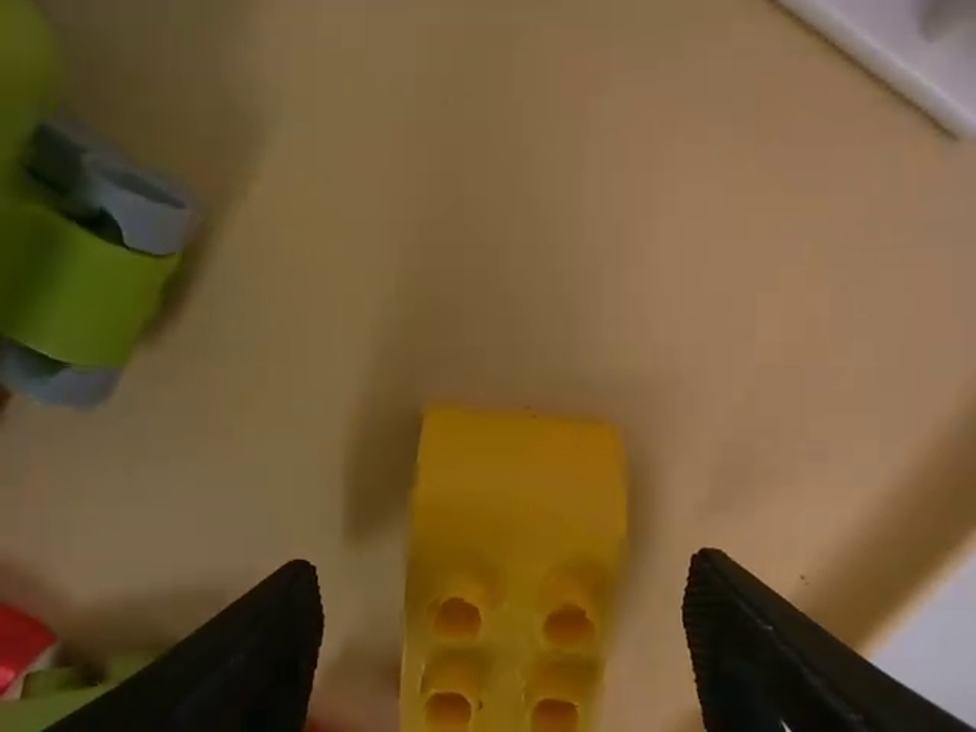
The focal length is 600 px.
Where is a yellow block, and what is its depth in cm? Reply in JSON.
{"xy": [522, 496], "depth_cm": 8.6}
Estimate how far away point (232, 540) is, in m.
0.111
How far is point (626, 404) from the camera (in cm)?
10.5
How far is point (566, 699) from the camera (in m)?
0.088
